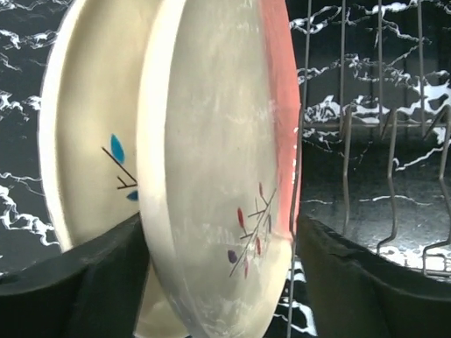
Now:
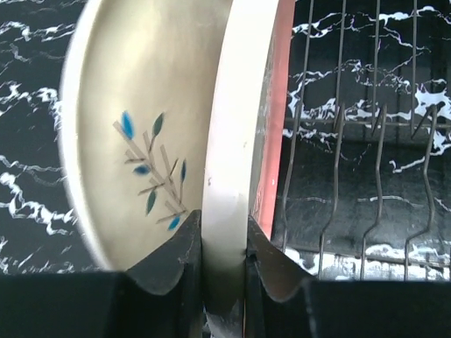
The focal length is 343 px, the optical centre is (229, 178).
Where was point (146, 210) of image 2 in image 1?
hidden
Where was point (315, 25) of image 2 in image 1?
[311, 20]
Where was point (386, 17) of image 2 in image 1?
[383, 9]
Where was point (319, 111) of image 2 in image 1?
[316, 109]
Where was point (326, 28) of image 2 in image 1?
[321, 22]
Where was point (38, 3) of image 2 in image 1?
[28, 11]
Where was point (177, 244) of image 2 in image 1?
on the gripper
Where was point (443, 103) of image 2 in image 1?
[446, 96]
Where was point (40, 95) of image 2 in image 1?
[32, 104]
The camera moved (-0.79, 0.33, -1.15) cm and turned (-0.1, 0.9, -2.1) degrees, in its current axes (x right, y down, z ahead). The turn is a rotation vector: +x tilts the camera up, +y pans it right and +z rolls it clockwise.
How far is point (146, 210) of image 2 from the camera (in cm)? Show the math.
In image 1: hidden, so can't triangulate
Estimated depth ≈ 16.8 cm
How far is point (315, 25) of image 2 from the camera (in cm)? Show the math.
In image 1: (311, 20)
Lens distortion: small
With the camera's turn undone = (311, 20) rotated by (0.1, -0.9, 2.1) degrees = (311, 23)
Parallax in x = 311 - 315 = -4 px, too small to triangulate
Estimated depth ≈ 34.3 cm
